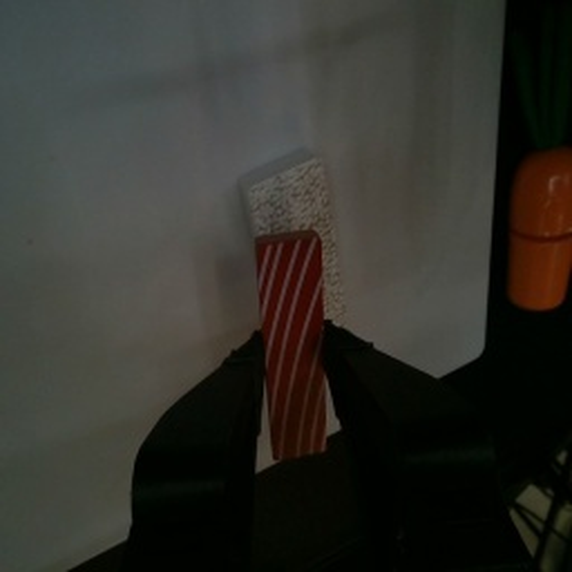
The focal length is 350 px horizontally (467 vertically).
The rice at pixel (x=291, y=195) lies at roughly 16.1 cm from the camera.
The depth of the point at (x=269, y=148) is 16.4 cm.
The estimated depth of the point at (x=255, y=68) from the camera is 15.4 cm.
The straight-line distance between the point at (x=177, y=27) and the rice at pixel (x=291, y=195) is 7.0 cm.
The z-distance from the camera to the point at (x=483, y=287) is 22.1 cm.
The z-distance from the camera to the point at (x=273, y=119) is 16.1 cm.
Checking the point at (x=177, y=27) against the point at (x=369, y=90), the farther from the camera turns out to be the point at (x=369, y=90).
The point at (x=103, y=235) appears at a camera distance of 15.8 cm.
